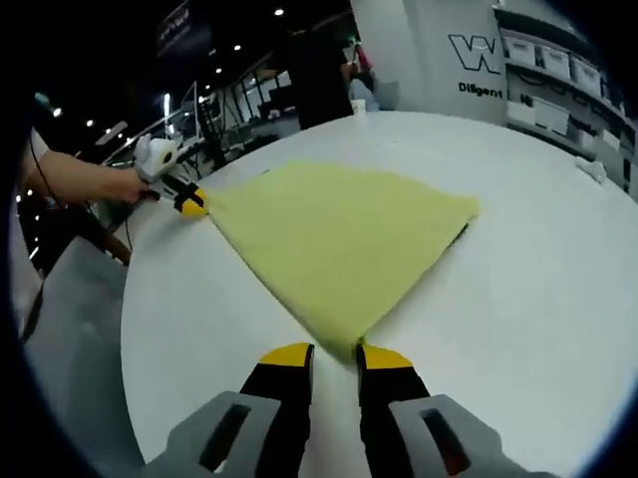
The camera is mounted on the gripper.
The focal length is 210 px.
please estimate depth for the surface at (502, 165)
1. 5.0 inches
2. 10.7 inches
2

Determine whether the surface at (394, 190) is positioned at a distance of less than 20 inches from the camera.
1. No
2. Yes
2

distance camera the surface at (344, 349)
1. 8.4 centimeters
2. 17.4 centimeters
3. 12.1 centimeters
3

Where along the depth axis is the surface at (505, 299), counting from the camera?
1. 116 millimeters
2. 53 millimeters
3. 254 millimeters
1

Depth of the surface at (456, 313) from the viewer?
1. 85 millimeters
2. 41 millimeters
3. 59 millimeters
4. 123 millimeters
4

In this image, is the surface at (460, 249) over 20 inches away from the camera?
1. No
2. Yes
1

